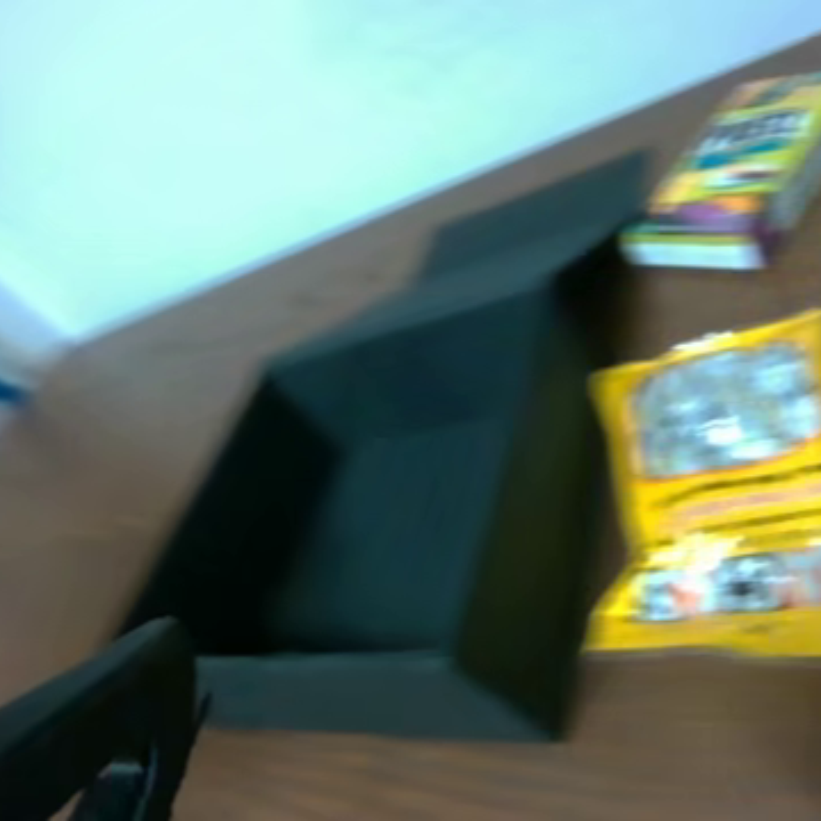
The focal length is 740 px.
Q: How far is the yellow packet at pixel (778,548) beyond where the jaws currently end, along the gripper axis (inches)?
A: roughly 5.4 in
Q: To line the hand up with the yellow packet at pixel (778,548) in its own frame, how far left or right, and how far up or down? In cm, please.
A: 9.2 cm to the right / 7.7 cm down
